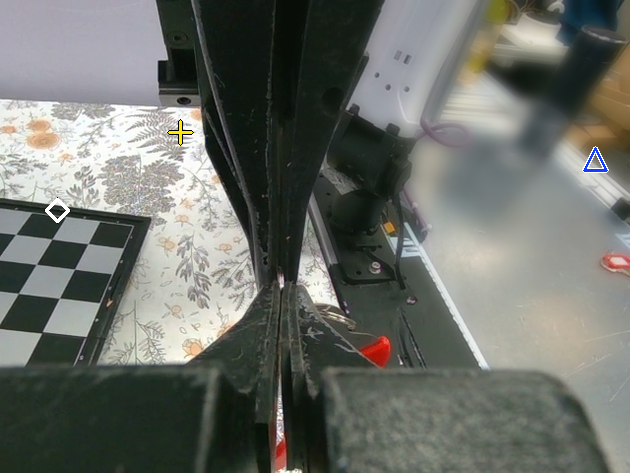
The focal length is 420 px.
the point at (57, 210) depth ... 44.2 cm
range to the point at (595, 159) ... 286.0 cm
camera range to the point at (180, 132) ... 63.1 cm
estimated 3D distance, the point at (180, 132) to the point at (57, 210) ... 24.1 cm
